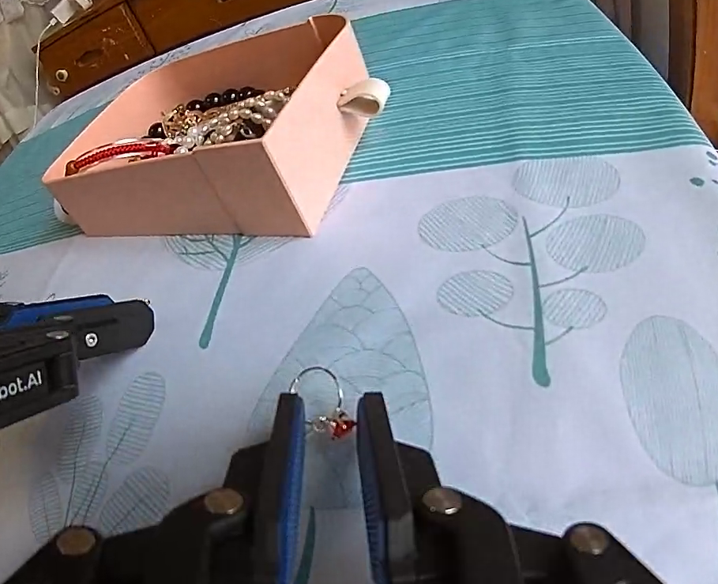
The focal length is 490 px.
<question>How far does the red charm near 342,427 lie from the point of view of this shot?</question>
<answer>13.6 centimeters</answer>
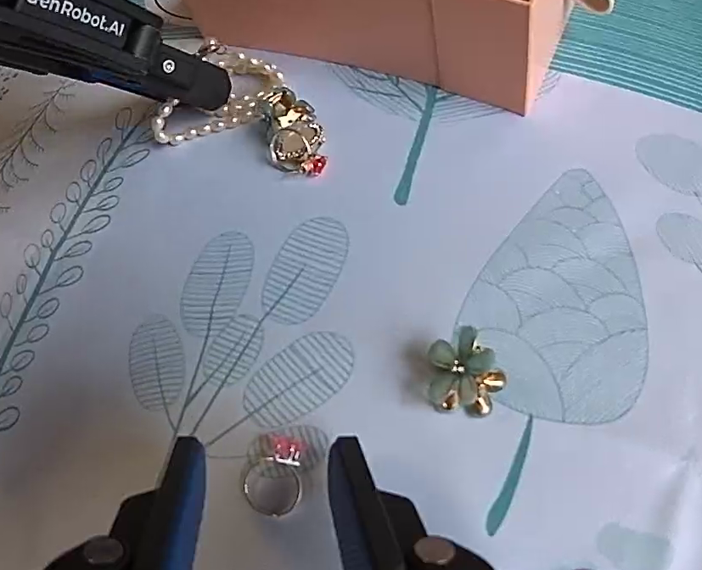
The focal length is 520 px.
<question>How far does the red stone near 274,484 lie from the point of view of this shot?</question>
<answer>13.4 centimeters</answer>
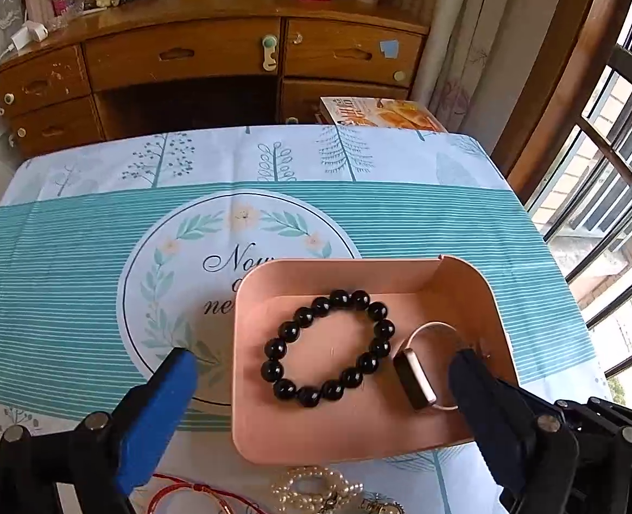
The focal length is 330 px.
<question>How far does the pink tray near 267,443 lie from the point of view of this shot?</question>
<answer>18.6 centimeters</answer>
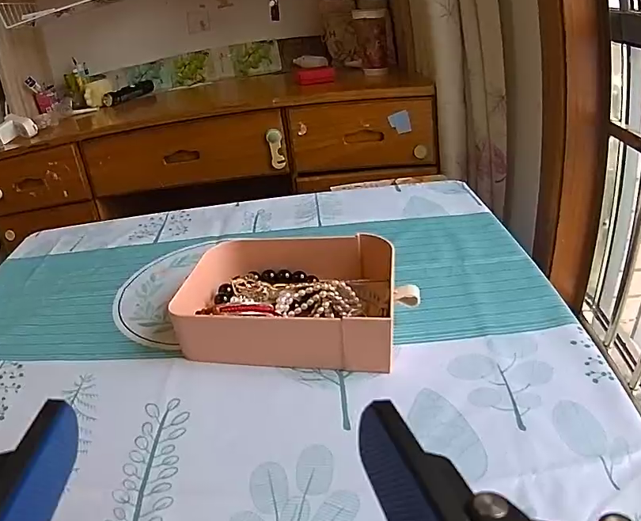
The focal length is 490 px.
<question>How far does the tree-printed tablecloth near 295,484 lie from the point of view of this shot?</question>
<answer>27.1 centimeters</answer>
